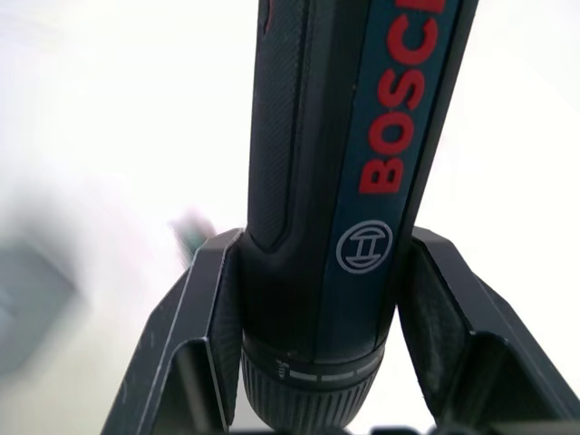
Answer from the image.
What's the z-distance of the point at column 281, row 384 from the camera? 8.3 cm
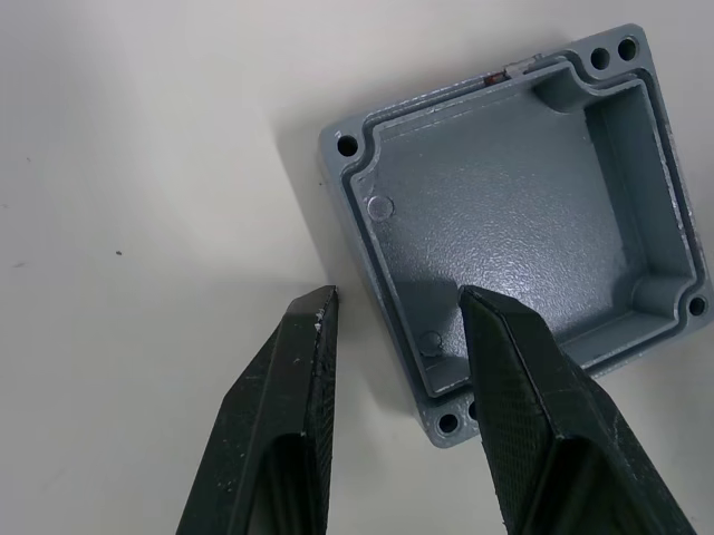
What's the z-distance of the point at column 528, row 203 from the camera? 10.2 cm
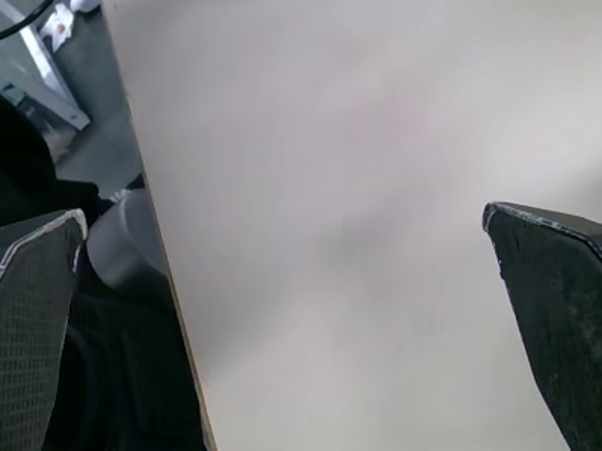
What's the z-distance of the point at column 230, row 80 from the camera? 26.4 cm
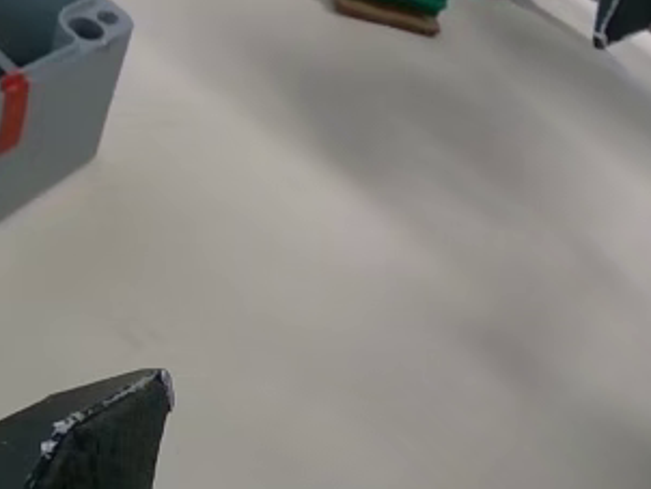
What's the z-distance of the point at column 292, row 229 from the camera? 23.2 cm
